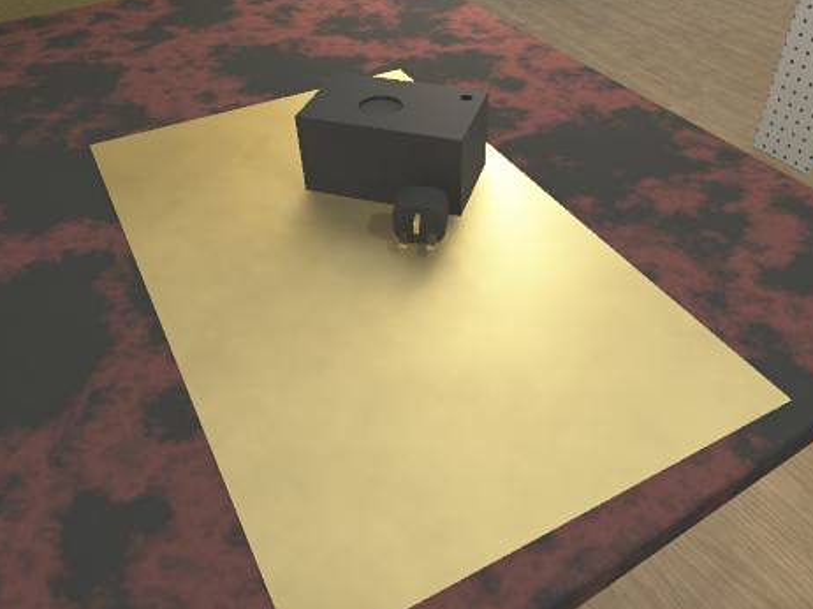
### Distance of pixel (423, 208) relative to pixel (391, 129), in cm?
7.2

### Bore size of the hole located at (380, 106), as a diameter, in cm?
3.7

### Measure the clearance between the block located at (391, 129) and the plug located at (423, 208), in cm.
1.7

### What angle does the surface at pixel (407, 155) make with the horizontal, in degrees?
90

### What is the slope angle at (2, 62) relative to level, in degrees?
0

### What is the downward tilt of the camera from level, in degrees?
42

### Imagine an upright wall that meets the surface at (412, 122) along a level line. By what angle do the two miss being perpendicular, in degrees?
0

